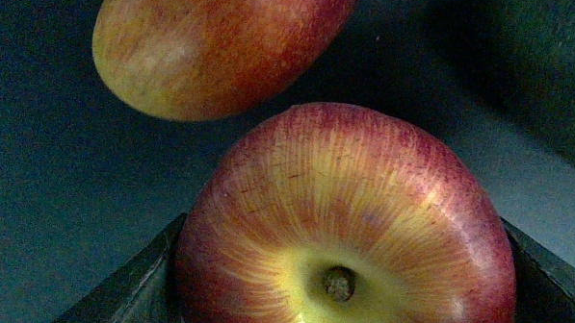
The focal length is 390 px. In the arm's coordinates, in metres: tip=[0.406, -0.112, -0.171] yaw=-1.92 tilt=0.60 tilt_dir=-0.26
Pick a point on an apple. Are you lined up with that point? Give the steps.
Apple: pixel (342, 226)
Going straight down, the gripper lands at: (338, 229)
Error right in the picture ≈ 0.000 m
Error up in the picture ≈ 0.005 m
Picture right, in the arm's axes = (cos(yaw), sin(yaw)) = (cos(-1.92), sin(-1.92)) = (-0.342, -0.940)
Picture up, in the arm's axes = (-sin(yaw), cos(yaw)) = (0.940, -0.342)
Move = error right × picture right + error up × picture up = 0.000 × (-0.342, -0.940) + 0.005 × (0.940, -0.342) = (0.005, -0.002) m
Target = tip + move = (0.406, -0.112) + (0.005, -0.002) = (0.411, -0.114) m
Length of the move = √(0.005² + (-0.002)²) = 0.005 m
Lined up (within 0.02 m)? 0.005 < 0.02, so yes
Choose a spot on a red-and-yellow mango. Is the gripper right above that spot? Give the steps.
Red-and-yellow mango: pixel (241, 4)
Going straight down, the gripper lands at: (338, 229)
Error right in the picture ≈ -0.022 m
Error up in the picture ≈ 0.051 m
Picture right, in the arm's axes = (cos(yaw), sin(yaw)) = (cos(-1.92), sin(-1.92)) = (-0.342, -0.940)
Picture up, in the arm's axes = (-sin(yaw), cos(yaw)) = (0.940, -0.342)
Move = error right × picture right + error up × picture up = -0.022 × (-0.342, -0.940) + 0.051 × (0.940, -0.342) = (0.055, 0.003) m
Target = tip + move = (0.406, -0.112) + (0.055, 0.003) = (0.461, -0.109) m
Length of the move = √(0.055² + 0.003²) = 0.055 m
Lined up (within 0.02 m)? 0.055 ≥ 0.02, so no
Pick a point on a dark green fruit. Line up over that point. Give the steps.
Dark green fruit: pixel (564, 35)
Going straight down, the gripper lands at: (338, 229)
Error right in the picture ≈ 0.046 m
Error up in the picture ≈ 0.044 m
Picture right, in the arm's axes = (cos(yaw), sin(yaw)) = (cos(-1.92), sin(-1.92)) = (-0.342, -0.940)
Picture up, in the arm's axes = (-sin(yaw), cos(yaw)) = (0.940, -0.342)
Move = error right × picture right + error up × picture up = 0.046 × (-0.342, -0.940) + 0.044 × (0.940, -0.342) = (0.026, -0.058) m
Target = tip + move = (0.406, -0.112) + (0.026, -0.058) = (0.432, -0.170) m
Length of the move = √(0.026² + (-0.058)²) = 0.064 m
Lined up before the move (within 0.02 m)? 0.064 ≥ 0.02, so no
